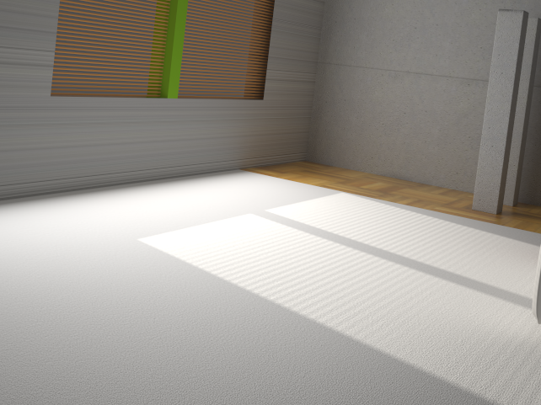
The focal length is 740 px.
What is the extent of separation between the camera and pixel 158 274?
11.7ft

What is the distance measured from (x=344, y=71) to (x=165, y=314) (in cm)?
530

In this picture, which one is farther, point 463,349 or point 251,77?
point 251,77

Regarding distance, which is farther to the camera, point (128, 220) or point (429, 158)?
point (429, 158)

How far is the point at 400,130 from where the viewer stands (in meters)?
7.68

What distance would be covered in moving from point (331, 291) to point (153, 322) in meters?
1.03

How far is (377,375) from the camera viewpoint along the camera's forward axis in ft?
9.15

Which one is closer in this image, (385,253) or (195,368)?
(195,368)

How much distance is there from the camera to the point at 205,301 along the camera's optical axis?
10.9ft

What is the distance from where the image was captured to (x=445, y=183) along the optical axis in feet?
24.7

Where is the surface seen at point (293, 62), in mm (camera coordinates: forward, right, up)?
(7577, 243, 1430)

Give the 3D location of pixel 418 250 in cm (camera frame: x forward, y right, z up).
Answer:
(476, 90, -29)

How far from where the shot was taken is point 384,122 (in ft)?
25.4

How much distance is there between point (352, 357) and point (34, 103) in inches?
110

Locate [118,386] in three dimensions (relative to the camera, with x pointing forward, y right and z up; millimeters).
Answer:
(2412, -479, -574)

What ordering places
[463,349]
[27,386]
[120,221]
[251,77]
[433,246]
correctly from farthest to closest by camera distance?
[251,77] → [433,246] → [120,221] → [463,349] → [27,386]

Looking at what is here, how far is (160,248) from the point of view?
402 cm

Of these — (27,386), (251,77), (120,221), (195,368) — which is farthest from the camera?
(251,77)

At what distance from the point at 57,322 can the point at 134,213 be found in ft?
6.37

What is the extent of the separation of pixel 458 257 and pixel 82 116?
104 inches

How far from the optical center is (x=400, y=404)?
8.49 ft

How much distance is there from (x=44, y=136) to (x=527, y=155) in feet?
14.8

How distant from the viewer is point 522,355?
3.20 m
